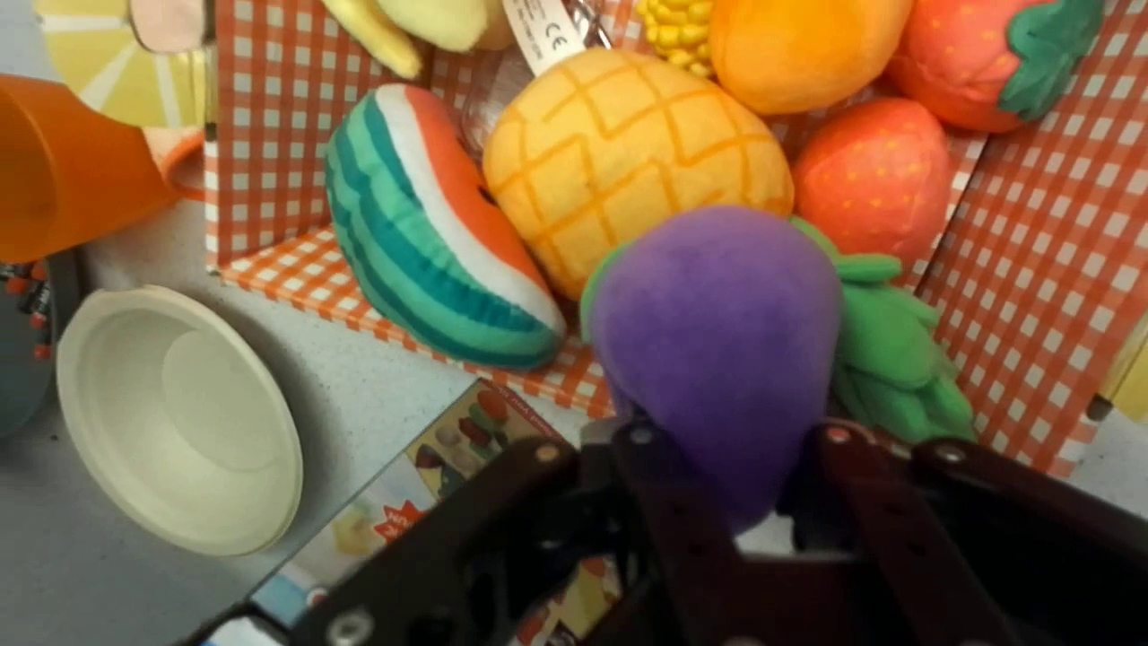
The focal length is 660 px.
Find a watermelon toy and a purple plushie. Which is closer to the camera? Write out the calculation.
Watermelon toy: at (440, 234), depth ≈ 19.3 cm
Purple plushie: at (717, 314), depth ≈ 13.1 cm
Compare the depths: 13.1 < 19.3
Closer: purple plushie
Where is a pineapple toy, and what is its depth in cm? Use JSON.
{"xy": [627, 152], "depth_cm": 19.1}
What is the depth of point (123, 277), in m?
0.368
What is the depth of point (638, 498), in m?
0.101
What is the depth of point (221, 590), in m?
0.416
